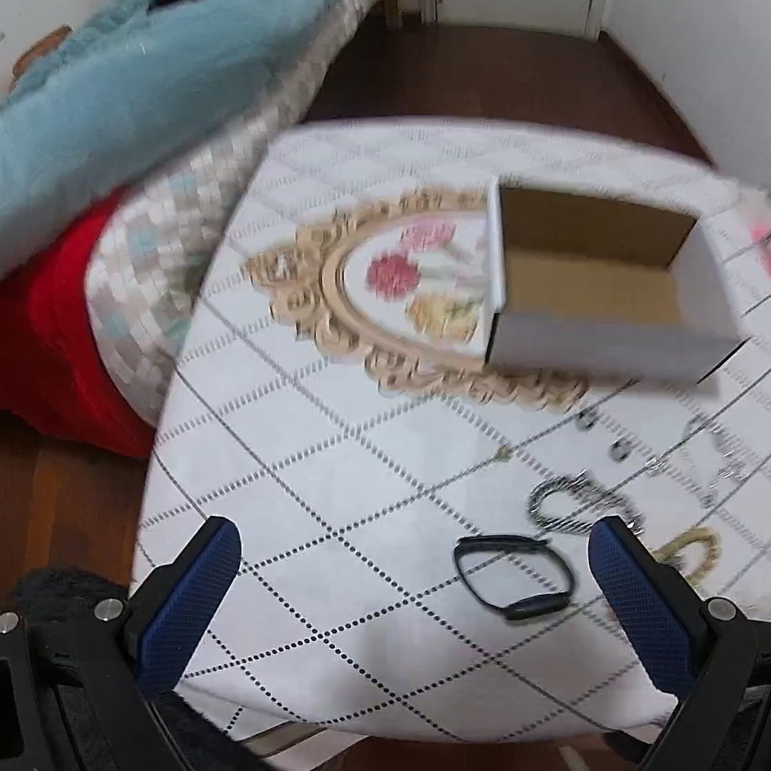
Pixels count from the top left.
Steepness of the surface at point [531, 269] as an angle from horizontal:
1 deg
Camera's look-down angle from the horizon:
65 deg
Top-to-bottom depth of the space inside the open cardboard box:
0.067 m
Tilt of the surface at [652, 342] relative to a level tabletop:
90 deg
